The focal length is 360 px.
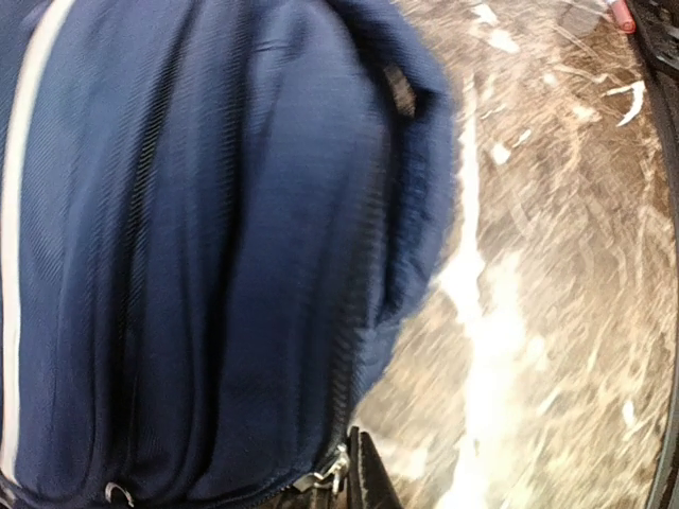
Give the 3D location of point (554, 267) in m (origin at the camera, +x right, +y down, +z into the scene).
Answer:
(0.087, 0.005, 0.124)

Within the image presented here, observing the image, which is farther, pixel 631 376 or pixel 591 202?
pixel 591 202

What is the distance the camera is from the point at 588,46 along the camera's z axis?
0.159 meters

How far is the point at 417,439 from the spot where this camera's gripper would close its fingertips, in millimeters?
34

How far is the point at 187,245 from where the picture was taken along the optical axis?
12.0 cm

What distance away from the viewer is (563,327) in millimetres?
117

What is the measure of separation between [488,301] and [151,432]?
0.131m

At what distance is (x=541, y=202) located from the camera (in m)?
0.132

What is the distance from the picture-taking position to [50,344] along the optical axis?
0.392 feet

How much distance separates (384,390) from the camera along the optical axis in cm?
11.6

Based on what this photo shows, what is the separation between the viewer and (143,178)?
0.125 metres

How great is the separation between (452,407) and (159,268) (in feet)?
0.371

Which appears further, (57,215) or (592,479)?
(57,215)

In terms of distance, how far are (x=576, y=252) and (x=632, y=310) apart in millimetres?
38

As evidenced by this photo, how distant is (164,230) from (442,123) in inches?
4.60

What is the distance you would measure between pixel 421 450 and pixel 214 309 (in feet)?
0.279

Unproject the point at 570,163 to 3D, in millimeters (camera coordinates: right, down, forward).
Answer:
(108, -42, 136)

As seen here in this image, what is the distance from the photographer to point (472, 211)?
0.132 m

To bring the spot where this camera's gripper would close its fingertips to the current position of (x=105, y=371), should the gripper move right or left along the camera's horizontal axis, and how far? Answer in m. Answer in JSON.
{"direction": "left", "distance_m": 0.087}

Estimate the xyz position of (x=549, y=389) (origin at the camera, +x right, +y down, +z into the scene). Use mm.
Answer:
(80, 49, 111)

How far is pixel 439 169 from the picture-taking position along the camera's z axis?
0.134 meters

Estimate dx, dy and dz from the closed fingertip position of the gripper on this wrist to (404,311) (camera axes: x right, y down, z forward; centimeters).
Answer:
(2.3, -3.5, 3.0)

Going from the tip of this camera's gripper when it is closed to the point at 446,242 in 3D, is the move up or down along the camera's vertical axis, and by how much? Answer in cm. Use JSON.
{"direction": "up", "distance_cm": 5.9}

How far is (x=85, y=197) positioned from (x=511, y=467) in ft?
0.639
